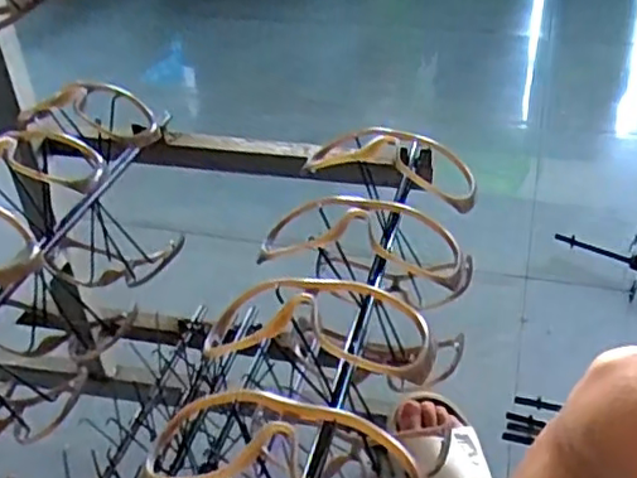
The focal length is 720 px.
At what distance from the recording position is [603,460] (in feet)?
1.47

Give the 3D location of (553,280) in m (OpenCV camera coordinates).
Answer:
(0.384, 0.068, 1.163)

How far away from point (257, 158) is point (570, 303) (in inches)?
25.16

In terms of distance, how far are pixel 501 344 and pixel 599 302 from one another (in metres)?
0.20

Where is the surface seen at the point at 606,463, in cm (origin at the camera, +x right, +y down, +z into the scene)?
(18.2, 14.2, 44.7)

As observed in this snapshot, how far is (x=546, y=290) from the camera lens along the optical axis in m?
1.15

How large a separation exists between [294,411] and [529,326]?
804mm

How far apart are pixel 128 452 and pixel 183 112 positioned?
1620 mm

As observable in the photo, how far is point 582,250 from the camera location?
1199mm

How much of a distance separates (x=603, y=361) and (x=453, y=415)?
38.6 cm

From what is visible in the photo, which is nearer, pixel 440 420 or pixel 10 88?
pixel 10 88

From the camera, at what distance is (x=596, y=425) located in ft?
1.50

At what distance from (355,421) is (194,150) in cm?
45.2

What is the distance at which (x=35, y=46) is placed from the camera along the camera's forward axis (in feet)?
6.83

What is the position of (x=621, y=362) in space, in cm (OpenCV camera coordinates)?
(19.6, 8.0, 45.7)

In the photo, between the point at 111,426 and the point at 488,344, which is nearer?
the point at 111,426

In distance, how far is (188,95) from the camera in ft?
7.06

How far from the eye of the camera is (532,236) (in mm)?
1219

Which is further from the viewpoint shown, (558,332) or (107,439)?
(558,332)

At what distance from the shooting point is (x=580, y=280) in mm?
1156

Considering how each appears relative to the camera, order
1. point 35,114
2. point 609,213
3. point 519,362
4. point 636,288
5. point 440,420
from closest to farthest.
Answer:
point 35,114 < point 440,420 < point 519,362 < point 636,288 < point 609,213

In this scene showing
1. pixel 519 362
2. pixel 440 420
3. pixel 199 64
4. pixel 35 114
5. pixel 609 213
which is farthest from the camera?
pixel 199 64

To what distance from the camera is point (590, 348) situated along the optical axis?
1.03 m
